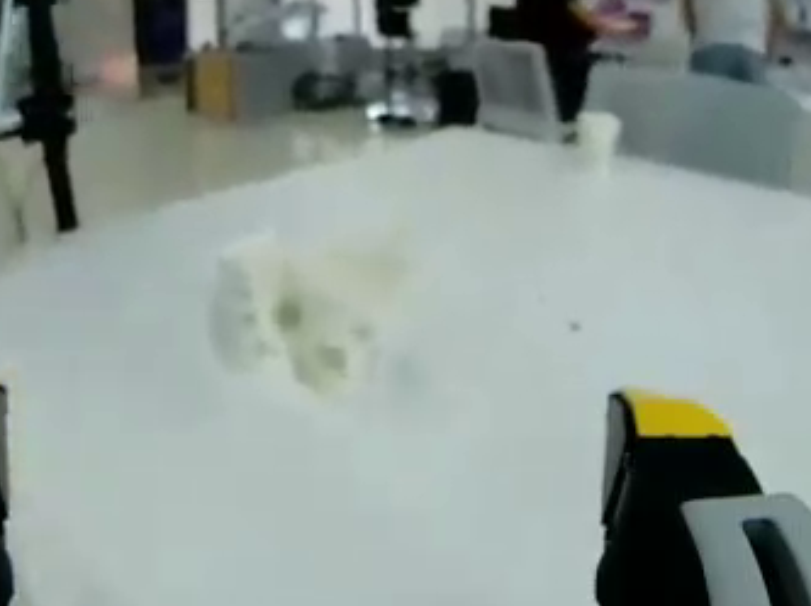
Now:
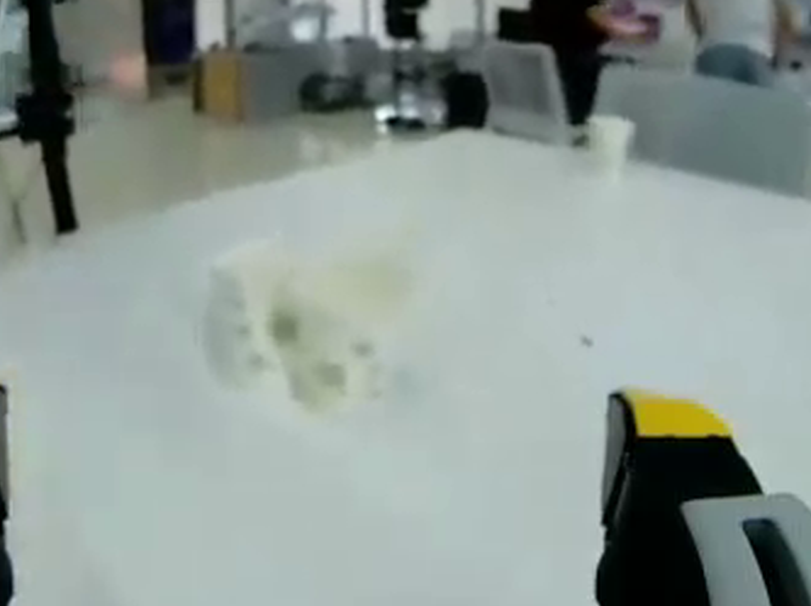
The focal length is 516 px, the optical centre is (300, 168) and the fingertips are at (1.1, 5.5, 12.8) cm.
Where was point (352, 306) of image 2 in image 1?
[352, 290]
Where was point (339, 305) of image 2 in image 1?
[339, 290]
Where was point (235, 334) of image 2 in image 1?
[241, 322]
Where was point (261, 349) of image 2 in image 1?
[266, 335]
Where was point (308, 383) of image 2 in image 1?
[310, 366]
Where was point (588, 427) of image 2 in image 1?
[585, 424]
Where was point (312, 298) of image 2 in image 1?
[315, 284]
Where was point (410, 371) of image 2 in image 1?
[409, 358]
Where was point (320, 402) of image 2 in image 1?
[322, 386]
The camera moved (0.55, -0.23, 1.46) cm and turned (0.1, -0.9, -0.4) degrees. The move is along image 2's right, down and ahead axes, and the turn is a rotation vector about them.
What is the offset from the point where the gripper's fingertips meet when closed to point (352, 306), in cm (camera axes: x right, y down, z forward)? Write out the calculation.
Same point in image 1: (352, 290)
Lens distortion: too large to triangulate
Estimated depth: about 27.0 cm
Right of the camera: about 2.8 cm
Down from the camera: about 7.4 cm
From the fingertips = (right, down, depth) - fingertips = (2.8, 7.4, 27.0) - (1.1, 5.5, 12.8) = (1.7, 1.9, 14.2) cm
Between the fingers? no
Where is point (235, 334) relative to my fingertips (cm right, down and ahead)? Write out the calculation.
Same point in image 1: (241, 322)
Lens distortion: too large to triangulate
Estimated depth: about 30.4 cm
Right of the camera: about -4.0 cm
Down from the camera: about 10.2 cm
From the fingertips = (right, down, depth) - fingertips = (-4.0, 10.2, 30.4) - (1.1, 5.5, 12.8) = (-5.1, 4.7, 17.6) cm
Between the fingers? no
